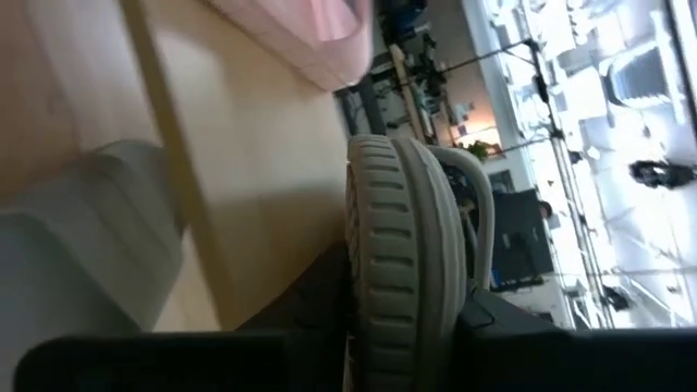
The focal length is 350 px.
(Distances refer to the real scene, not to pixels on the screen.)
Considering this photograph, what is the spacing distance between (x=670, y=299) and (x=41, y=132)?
4.76 metres

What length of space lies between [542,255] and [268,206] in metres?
2.93

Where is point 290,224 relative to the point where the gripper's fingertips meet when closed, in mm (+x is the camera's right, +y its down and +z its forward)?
(-40, -2, 73)

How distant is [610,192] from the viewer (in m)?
3.65

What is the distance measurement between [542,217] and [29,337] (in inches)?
116.86

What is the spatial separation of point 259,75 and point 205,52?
0.138ft

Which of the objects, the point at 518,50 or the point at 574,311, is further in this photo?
the point at 574,311

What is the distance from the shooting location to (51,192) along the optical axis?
173 millimetres

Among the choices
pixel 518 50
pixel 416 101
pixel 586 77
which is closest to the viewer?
pixel 416 101

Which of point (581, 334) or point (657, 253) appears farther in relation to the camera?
point (657, 253)

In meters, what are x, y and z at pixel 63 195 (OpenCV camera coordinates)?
(-0.141, 0.001, 0.175)

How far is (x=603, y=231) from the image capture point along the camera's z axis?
3711 millimetres

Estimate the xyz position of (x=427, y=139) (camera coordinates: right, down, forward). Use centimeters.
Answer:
(62.8, -41.8, 278.9)

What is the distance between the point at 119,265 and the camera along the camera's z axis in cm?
18.1

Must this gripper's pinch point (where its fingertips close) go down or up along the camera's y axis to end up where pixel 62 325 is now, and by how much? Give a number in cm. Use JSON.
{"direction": "down", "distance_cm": 4.5}

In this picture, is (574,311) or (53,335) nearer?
(53,335)

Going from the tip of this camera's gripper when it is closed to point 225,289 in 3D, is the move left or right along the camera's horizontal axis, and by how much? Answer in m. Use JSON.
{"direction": "left", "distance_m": 0.056}

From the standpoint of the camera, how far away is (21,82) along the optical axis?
8.75 inches

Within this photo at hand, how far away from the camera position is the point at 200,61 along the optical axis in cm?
14.9

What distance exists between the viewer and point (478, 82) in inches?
150.88

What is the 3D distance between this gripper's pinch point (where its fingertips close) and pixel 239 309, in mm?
62

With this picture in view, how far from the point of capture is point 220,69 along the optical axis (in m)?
0.16

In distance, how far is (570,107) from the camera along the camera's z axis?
3.95 metres

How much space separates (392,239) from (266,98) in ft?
0.49

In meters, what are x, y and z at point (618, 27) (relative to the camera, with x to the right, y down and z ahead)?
(2.477, -1.512, 3.218)

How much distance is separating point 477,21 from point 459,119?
154.6cm

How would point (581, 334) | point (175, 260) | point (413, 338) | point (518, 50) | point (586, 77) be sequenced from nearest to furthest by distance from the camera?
point (581, 334) → point (413, 338) → point (175, 260) → point (518, 50) → point (586, 77)
